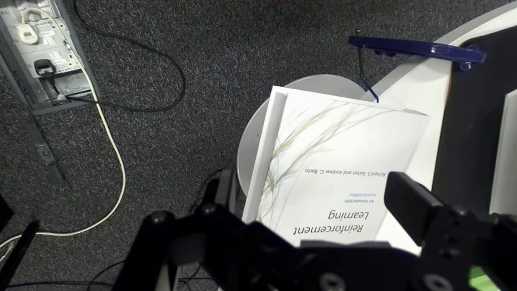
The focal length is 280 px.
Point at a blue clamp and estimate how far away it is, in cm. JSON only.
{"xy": [412, 47], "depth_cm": 33.0}
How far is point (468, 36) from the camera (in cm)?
34.2
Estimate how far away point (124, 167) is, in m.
1.002
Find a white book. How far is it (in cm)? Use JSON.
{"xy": [339, 150], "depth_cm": 28.5}
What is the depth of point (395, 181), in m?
0.149
